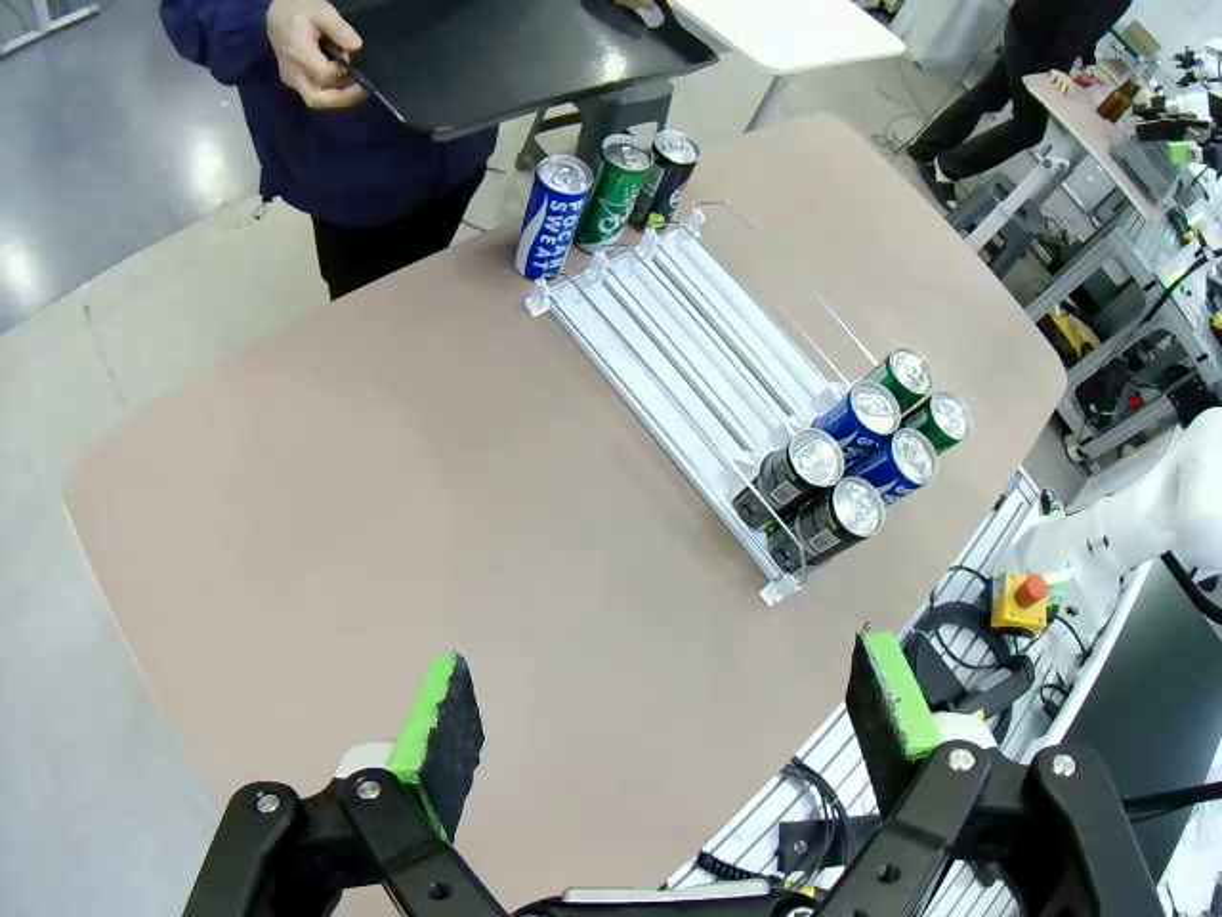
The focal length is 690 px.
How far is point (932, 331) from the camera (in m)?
0.85
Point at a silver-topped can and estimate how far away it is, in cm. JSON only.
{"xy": [808, 463], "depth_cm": 54.2}
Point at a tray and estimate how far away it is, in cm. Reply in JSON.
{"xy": [455, 67], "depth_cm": 55.5}
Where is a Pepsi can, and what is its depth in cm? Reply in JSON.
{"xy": [863, 419], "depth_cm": 55.5}
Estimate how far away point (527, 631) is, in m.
0.55
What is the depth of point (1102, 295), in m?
2.24
